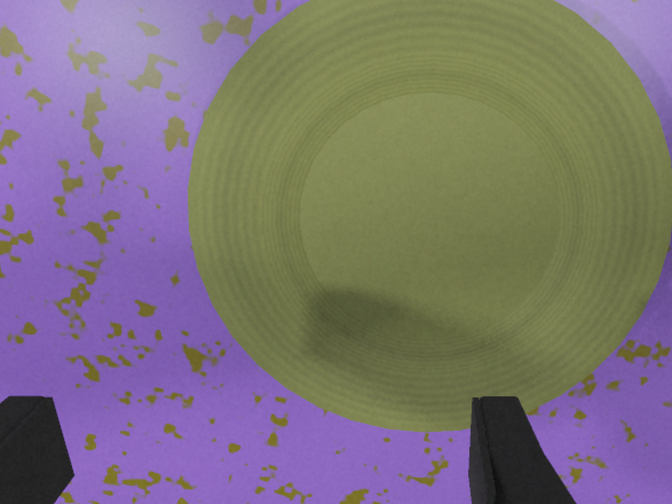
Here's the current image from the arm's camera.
Operator: From the wrist cam's point of view, where is the plate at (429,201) relative to the gripper's aim, horizontally and vertically? In cm, please.
Robot: right 3.9; up 2.9
Operator: I need the distance from the fingertips to the spot at (38,354). In cm, please. Leave out the unit.
Robot: 15.5
Operator: Could you work out how far sideways the hand has to go to line up with the spot at (109,189)? In cm, please.
Robot: left 7.5
Operator: Should the TCP slide left or right to align with the spot at (155,316)?
Robot: left
Operator: you need to point at the spot at (109,189) - up or down in your camera picture?
Robot: up
Operator: Is the plate still farther away than 20 centimetres along the line the tool tip is pointing?
Robot: No
